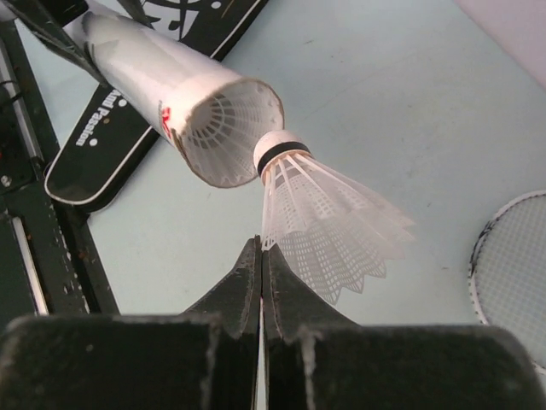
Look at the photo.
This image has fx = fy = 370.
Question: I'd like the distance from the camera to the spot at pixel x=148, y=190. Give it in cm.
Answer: about 52.4cm

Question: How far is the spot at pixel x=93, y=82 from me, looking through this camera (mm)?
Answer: about 597mm

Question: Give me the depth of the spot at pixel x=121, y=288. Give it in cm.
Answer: about 47.4cm

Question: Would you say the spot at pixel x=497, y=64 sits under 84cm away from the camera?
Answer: yep

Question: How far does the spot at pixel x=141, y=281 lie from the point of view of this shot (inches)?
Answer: about 18.8in

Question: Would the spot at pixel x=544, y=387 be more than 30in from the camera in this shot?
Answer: nope

